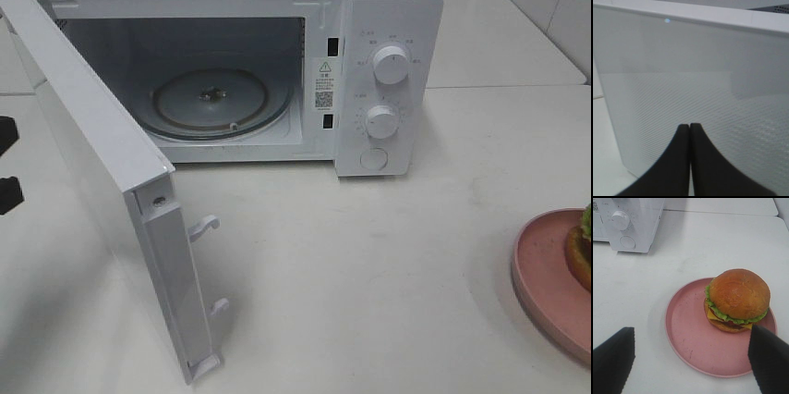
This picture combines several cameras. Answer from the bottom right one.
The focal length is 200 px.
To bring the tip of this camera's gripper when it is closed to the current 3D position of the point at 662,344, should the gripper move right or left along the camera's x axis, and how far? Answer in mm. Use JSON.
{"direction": "left", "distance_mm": 53}

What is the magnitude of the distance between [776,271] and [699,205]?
0.386 meters

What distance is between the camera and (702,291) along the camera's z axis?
44.8cm

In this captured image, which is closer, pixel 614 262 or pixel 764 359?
pixel 764 359

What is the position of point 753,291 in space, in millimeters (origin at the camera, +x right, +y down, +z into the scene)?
(101, -8, 330)

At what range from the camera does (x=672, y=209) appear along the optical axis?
70.0 cm

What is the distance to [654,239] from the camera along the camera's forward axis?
586 millimetres

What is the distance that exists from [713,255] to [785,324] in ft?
0.825

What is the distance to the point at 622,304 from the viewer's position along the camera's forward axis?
17.15 inches

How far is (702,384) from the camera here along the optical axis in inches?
13.34

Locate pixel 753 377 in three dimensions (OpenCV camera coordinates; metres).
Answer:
(0.104, 0.136, 0.347)

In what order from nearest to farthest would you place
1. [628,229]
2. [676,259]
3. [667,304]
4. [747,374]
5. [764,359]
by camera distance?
[764,359], [747,374], [667,304], [628,229], [676,259]

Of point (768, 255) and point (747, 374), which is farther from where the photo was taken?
point (768, 255)

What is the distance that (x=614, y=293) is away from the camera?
45.4 centimetres

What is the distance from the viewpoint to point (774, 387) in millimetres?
93

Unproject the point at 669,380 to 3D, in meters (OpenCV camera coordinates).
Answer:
(-0.034, 0.137, 0.342)

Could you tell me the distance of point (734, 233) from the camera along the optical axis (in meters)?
0.620

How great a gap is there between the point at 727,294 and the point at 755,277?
0.186 feet

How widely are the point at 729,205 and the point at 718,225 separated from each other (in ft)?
0.446

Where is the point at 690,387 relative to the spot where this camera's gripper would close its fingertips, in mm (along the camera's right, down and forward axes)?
(-2, 120, 214)

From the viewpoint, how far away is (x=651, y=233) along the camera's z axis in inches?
20.95

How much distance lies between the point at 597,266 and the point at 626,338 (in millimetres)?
460

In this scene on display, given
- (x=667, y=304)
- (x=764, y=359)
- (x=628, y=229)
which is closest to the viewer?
(x=764, y=359)

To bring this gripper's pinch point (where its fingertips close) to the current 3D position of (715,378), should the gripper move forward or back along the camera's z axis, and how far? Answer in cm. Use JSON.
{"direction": "forward", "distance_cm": 22.3}

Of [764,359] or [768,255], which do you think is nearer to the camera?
[764,359]

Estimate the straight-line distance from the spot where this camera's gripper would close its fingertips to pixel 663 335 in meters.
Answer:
0.280

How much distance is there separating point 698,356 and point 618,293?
226mm
